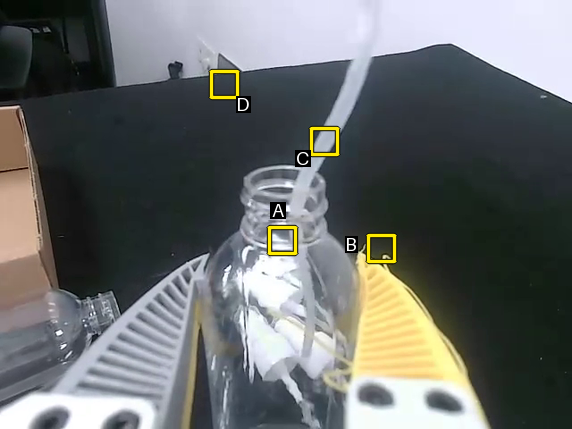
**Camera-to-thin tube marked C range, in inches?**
approx. 18.4 inches

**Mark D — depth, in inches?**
approx. 22.3 inches

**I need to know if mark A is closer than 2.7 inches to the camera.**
no

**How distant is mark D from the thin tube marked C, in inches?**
approx. 7.4 inches

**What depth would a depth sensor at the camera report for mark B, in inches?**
approx. 13.2 inches

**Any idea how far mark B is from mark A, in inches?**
approx. 9.7 inches

